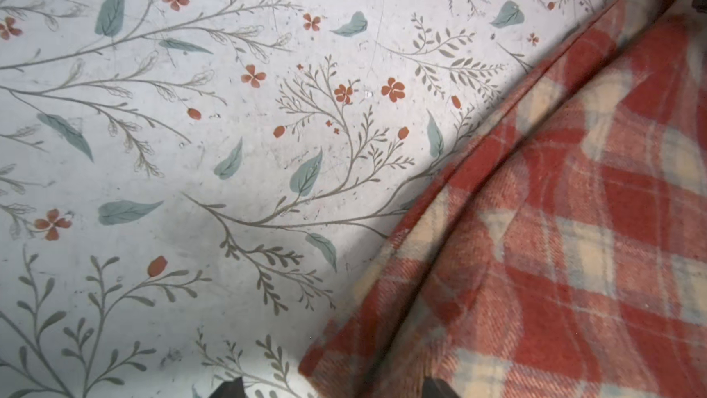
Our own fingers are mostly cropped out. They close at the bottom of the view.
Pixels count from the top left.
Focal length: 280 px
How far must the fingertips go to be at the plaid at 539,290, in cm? around 13.9 centimetres
